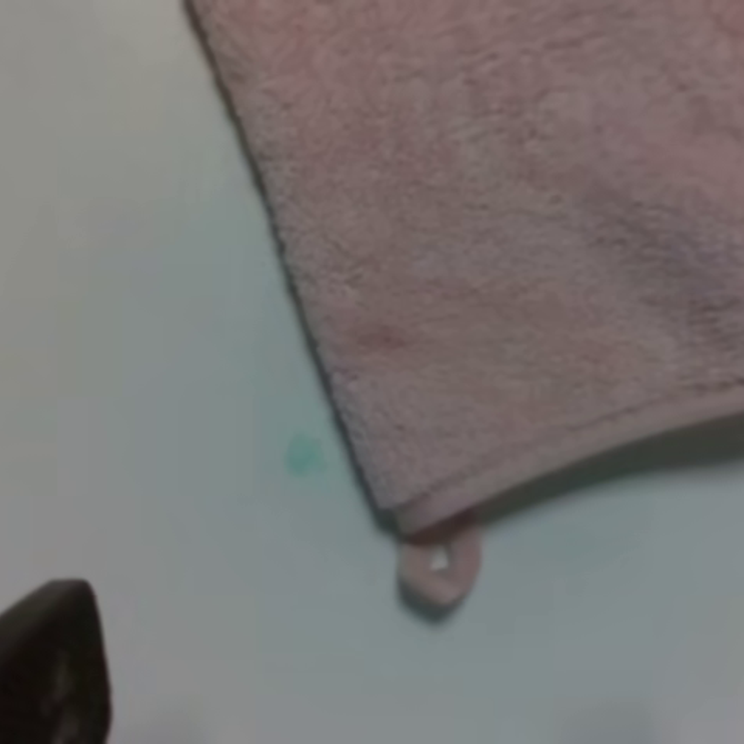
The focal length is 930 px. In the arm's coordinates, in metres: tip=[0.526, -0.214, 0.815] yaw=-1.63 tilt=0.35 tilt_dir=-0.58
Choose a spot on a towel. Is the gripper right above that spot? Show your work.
Towel: at (583, 228)
Going straight down, the gripper lands at: (405, 493)
Offset right in the picture: about 0.040 m
Offset up in the picture: about 0.054 m
Picture right, in the arm's axes = (cos(yaw), sin(yaw)) = (cos(-1.63), sin(-1.63)) = (-0.059, -0.998)
Picture up, in the arm's axes = (-sin(yaw), cos(yaw)) = (0.998, -0.059)
Move = offset right * picture right + offset up * picture up = 0.040 * (-0.059, -0.998) + 0.054 * (0.998, -0.059) = (0.052, -0.043) m
New position = tip + move = (0.526, -0.214) + (0.052, -0.043) = (0.578, -0.257) m
Distance to move = sqrt(0.052^2 + (-0.043)^2) = 0.067 m
Lined up (within 0.02 m)? 0.067 >= 0.02, so no
